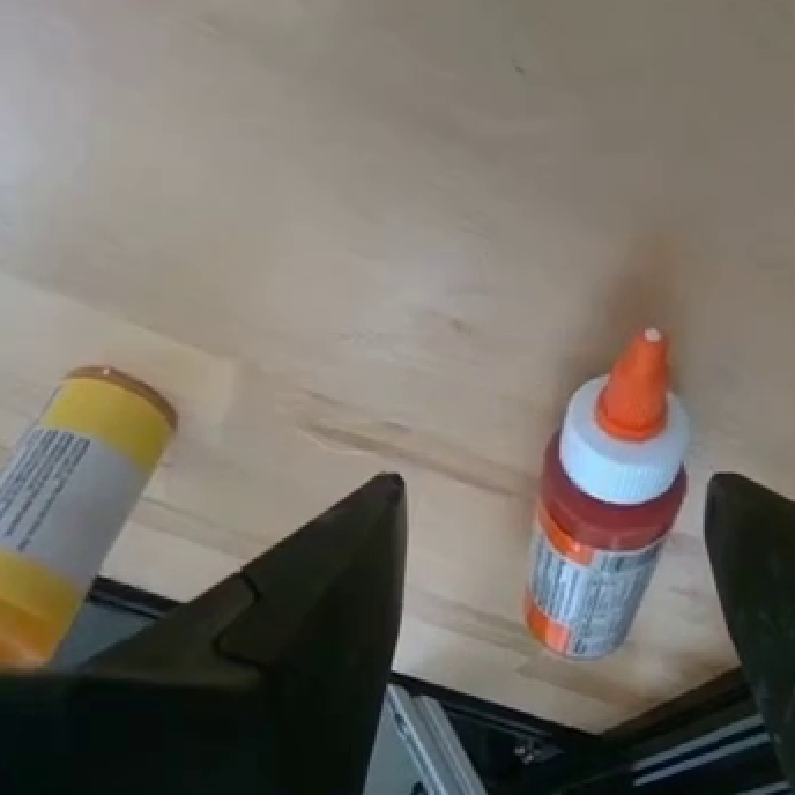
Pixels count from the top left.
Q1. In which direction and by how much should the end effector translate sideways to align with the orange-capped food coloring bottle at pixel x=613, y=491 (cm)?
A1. 1.4 centimetres to the right.

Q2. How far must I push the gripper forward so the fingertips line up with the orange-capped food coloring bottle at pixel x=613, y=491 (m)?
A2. 0.046 metres.

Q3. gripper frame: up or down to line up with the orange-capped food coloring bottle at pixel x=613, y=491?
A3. Down.

